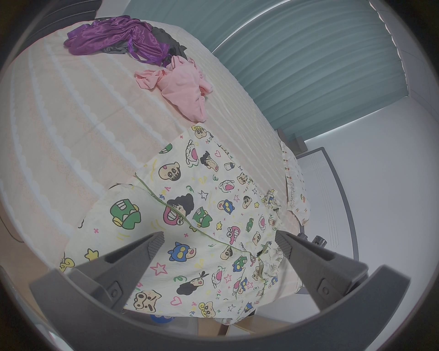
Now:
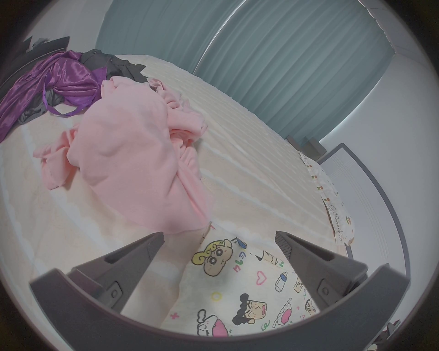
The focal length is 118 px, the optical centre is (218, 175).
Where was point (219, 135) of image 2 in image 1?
[217, 100]
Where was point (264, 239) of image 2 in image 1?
[225, 147]
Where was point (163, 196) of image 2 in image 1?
[194, 101]
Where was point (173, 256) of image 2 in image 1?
[187, 124]
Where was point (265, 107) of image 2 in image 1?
[265, 97]
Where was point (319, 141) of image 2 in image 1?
[305, 141]
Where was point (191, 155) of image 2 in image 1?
[203, 98]
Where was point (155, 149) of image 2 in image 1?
[195, 88]
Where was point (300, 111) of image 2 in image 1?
[294, 110]
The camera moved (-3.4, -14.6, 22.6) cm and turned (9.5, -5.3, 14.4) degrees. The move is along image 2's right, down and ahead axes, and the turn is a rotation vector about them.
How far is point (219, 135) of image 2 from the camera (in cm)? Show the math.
Same point in image 1: (217, 100)
Lens distortion: too large to triangulate
Estimated depth ≈ 31.1 cm
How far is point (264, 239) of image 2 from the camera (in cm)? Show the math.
Same point in image 1: (225, 147)
Lens distortion: too large to triangulate
Estimated depth ≈ 17.8 cm
